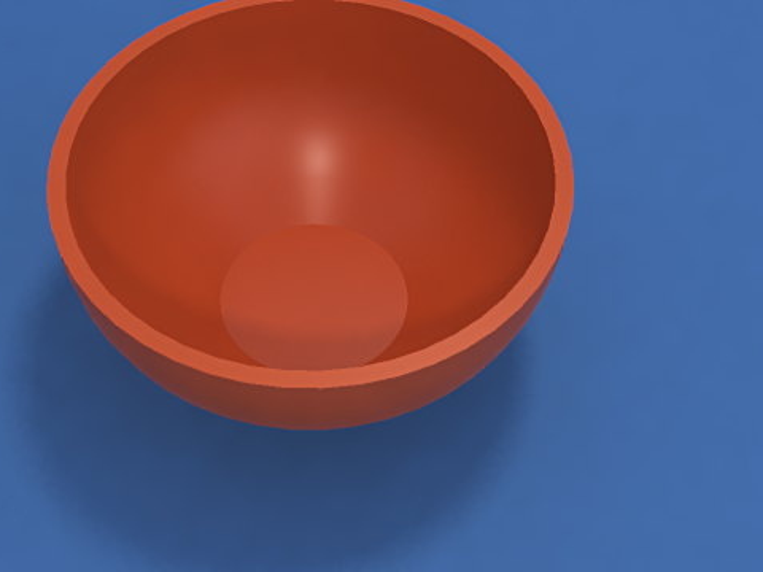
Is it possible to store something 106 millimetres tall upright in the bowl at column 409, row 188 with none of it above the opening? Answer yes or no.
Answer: no
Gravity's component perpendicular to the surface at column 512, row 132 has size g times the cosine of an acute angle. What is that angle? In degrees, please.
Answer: 80
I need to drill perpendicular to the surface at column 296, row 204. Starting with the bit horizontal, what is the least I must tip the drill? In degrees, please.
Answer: 55
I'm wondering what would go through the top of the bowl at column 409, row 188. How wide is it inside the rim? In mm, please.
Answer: 105
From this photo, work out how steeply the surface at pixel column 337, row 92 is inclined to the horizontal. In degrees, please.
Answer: 63
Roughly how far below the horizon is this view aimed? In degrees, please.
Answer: 54
